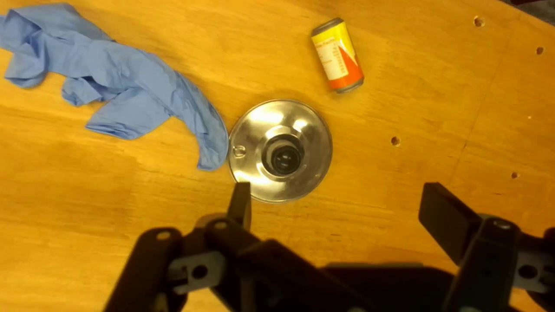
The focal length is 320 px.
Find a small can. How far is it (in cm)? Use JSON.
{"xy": [332, 41], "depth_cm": 24.6}
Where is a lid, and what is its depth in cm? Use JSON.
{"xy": [280, 137], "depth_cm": 26.6}
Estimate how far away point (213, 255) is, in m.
0.11
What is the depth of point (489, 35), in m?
0.30
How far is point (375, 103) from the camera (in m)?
0.30
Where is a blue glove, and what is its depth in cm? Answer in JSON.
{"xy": [116, 74], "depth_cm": 22.8}
